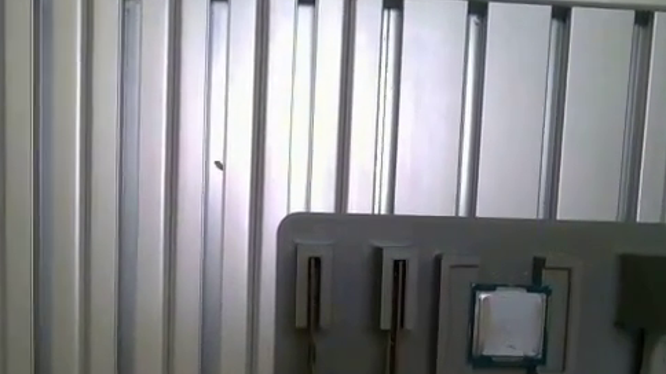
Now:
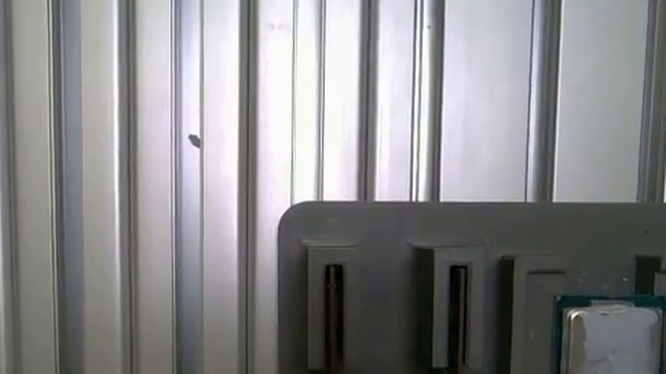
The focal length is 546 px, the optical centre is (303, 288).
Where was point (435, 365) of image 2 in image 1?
[382, 327]
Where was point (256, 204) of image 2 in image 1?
[262, 217]
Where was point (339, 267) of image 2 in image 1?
[318, 259]
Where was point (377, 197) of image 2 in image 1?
[349, 210]
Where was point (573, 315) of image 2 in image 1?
[482, 297]
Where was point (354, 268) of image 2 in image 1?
[328, 260]
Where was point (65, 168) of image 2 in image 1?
[126, 183]
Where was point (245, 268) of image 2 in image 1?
[253, 258]
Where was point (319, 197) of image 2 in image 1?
[308, 209]
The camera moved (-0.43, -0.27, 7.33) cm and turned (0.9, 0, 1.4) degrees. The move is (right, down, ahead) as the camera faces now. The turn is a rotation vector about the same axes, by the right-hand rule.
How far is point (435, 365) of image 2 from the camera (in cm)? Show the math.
In image 1: (382, 327)
Lens distortion: small
Without the rotation = (382, 327) rotated by (-0.9, 0, -1.4) degrees = (383, 334)
Disparity in x = 383 - 435 = -52 px
Pixels from centre = 383 - 303 = 80 px
Depth = (focal length * move right - pixels from centre * move ahead) / disparity = (546 * (-0.43) - 80 * 7.33) / (-52) = (-234.78 - 586.4) / (-52) = -821.18 / (-52) = 15.8 cm
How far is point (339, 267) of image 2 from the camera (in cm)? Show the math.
In image 1: (318, 259)
Lens distortion: small
Without the rotation = (318, 259) rotated by (-0.9, 0, -1.4) degrees = (317, 267)
Disparity in x = 317 - 339 = -22 px
Pixels from centre = 317 - 303 = 14 px
Depth = (focal length * move right - pixels from centre * move ahead) / disparity = (546 * (-0.43) - 14 * 7.33) / (-22) = (-234.78 - 102.62) / (-22) = -337.4 / (-22) = 15.3 cm
